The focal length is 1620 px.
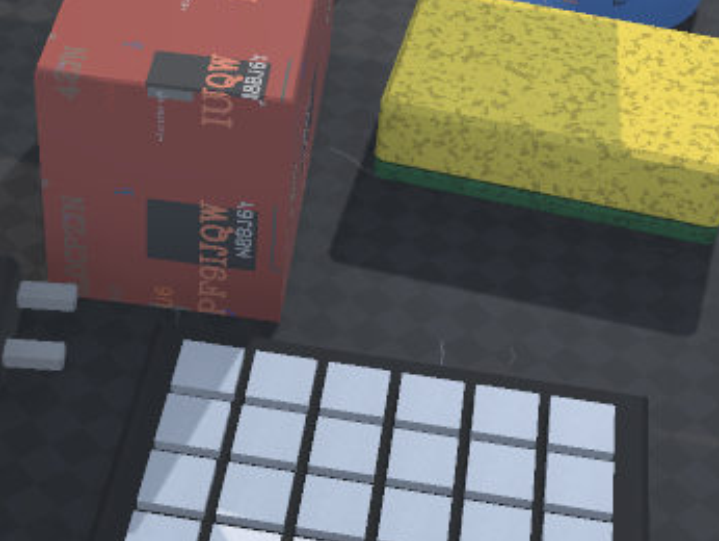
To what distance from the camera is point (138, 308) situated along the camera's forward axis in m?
0.448

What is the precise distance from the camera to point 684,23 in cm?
57.2

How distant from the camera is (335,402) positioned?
0.405 m

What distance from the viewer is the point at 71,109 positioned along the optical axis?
0.403 meters

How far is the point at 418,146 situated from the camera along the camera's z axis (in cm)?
48.5

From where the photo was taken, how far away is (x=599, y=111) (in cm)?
48.2

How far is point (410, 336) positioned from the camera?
1.472ft
